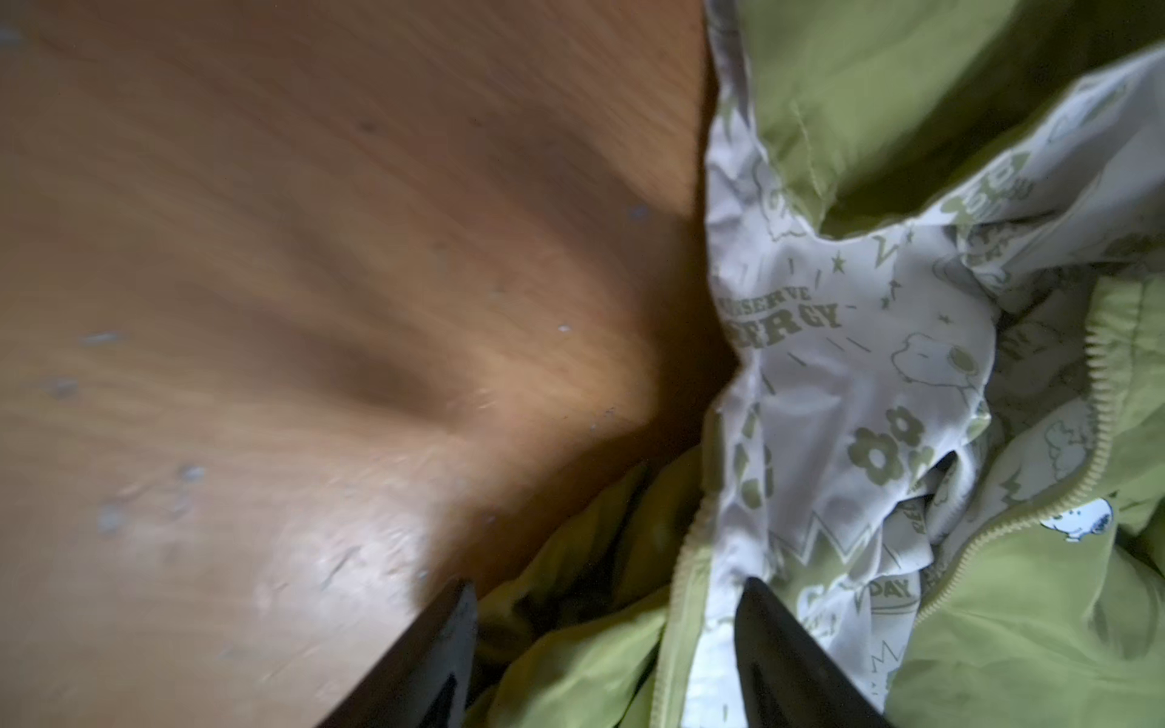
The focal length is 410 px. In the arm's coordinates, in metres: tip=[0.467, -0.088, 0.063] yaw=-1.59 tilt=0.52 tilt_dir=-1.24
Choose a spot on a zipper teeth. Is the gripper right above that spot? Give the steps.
Zipper teeth: pixel (698, 534)
Going straight down, the gripper lands at: (520, 485)
Offset right in the picture ≈ 0.032 m
Offset up in the picture ≈ 0.006 m, ignoring height (the point only appears below the landing spot because of the viewpoint)
Picture right, in the arm's axes = (cos(yaw), sin(yaw)) = (cos(-1.59), sin(-1.59)) = (-0.019, -1.000)
Picture up, in the arm's axes = (-sin(yaw), cos(yaw)) = (1.000, -0.019)
Move = offset right × picture right + offset up × picture up = 0.032 × (-0.019, -1.000) + 0.006 × (1.000, -0.019) = (0.005, -0.032) m
Target = tip + move = (0.467, -0.088) + (0.005, -0.032) = (0.472, -0.120) m
Length of the move = √(0.005² + (-0.032)²) = 0.032 m
Lined up (within 0.02 m)? 0.032 ≥ 0.02, so no
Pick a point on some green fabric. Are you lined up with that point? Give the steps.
Green fabric: pixel (895, 89)
Going straight down, the gripper lands at: (520, 485)
Offset right in the picture ≈ 0.127 m
Offset up in the picture ≈ 0.120 m
Picture right, in the arm's axes = (cos(yaw), sin(yaw)) = (cos(-1.59), sin(-1.59)) = (-0.019, -1.000)
Picture up, in the arm's axes = (-sin(yaw), cos(yaw)) = (1.000, -0.019)
Move = offset right × picture right + offset up × picture up = 0.127 × (-0.019, -1.000) + 0.120 × (1.000, -0.019) = (0.118, -0.129) m
Target = tip + move = (0.467, -0.088) + (0.118, -0.129) = (0.585, -0.217) m
Length of the move = √(0.118² + (-0.129)²) = 0.175 m
Lined up (within 0.02 m)? 0.175 ≥ 0.02, so no
